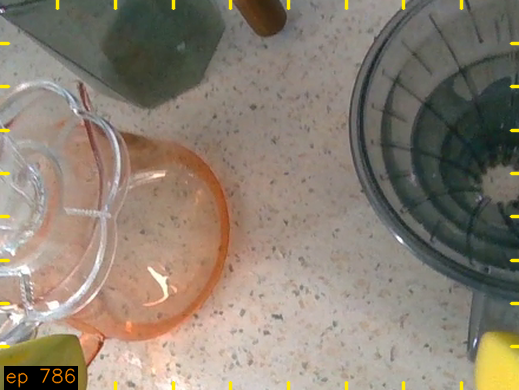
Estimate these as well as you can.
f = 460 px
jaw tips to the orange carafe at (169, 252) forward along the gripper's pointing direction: 14 cm
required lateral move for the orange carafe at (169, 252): Left
